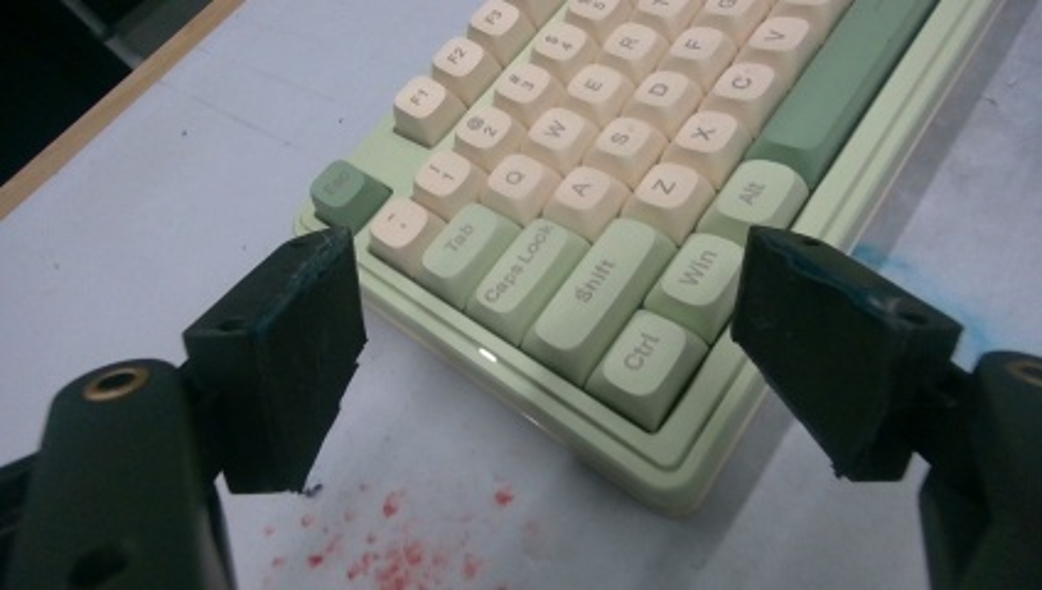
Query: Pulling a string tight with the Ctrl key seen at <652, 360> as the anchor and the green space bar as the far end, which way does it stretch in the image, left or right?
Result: right
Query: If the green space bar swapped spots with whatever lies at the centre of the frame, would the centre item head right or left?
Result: right
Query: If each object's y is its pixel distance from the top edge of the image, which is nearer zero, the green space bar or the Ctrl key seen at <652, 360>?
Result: the green space bar
